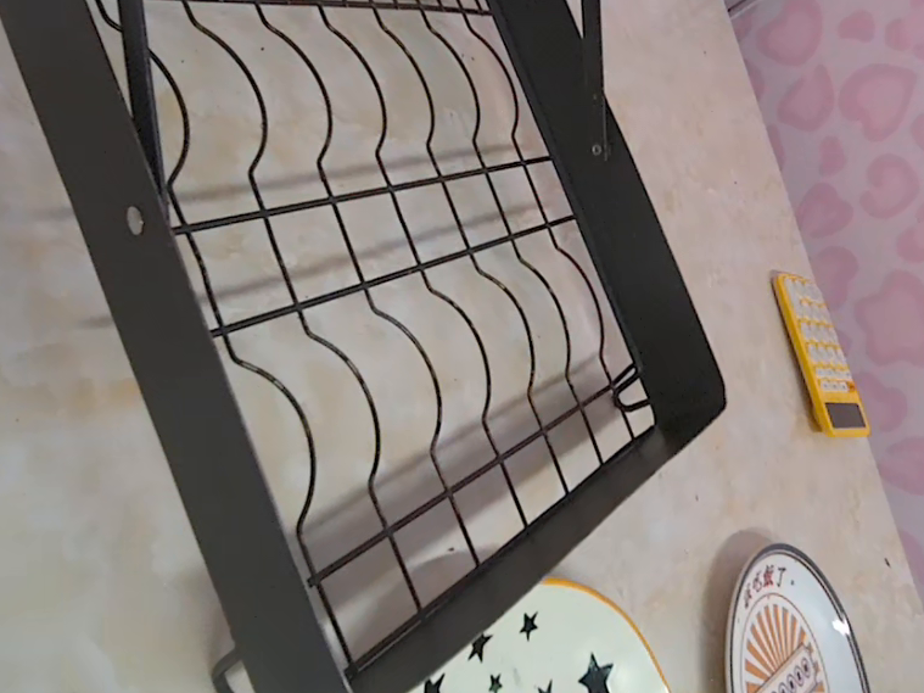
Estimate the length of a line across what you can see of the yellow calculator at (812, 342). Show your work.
Actual span ≈ 14.2 cm
Edges: (789, 273), (845, 436)
Span in the image = √((845 - 789)² + (436 - 273)²) = 172 px
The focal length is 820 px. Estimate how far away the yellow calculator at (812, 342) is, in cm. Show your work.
Distance from the camera = focal length · actual span / span in the image = 820 · 14.2 / 172 = 67.7 cm
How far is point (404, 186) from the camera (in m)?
0.411
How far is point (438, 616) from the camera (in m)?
0.321
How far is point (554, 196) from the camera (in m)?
0.511
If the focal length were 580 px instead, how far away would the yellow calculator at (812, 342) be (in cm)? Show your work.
Distance from the camera = focal length · actual span / span in the image = 580 · 14.2 / 172 = 47.9 cm
